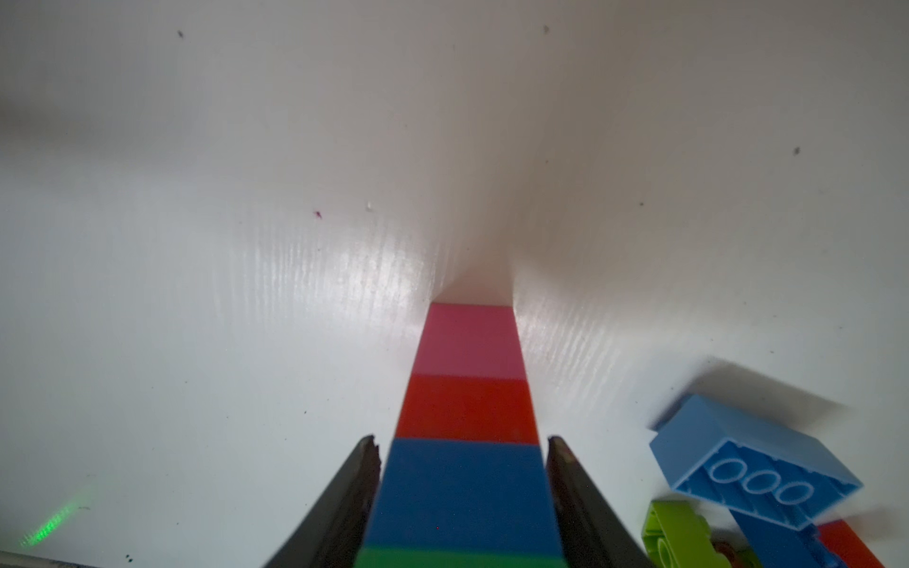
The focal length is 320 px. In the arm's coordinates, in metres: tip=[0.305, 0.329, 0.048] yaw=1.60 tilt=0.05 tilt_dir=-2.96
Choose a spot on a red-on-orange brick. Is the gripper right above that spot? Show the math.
Red-on-orange brick: pixel (468, 409)
Spot straight below the gripper: (462, 375)
Error right in the picture ≈ 0.002 m
Error up in the picture ≈ 0.027 m, after correcting for the viewing angle (in raw pixels, the point is below the landing spot)
Picture right, in the arm's axes = (cos(yaw), sin(yaw)) = (cos(1.60), sin(1.60)) = (-0.029, 1.000)
Picture up, in the arm's axes = (-sin(yaw), cos(yaw)) = (-1.000, -0.029)
Move = error right * picture right + error up * picture up = 0.002 * (-0.029, 1.000) + 0.027 * (-1.000, -0.029) = (-0.027, 0.001) m
New position = tip + move = (0.305, 0.329) + (-0.027, 0.001) = (0.278, 0.330) m
Distance to move = sqrt((-0.027)^2 + 0.001^2) = 0.027 m
Lined up (within 0.02 m)? 0.027 >= 0.02, so no
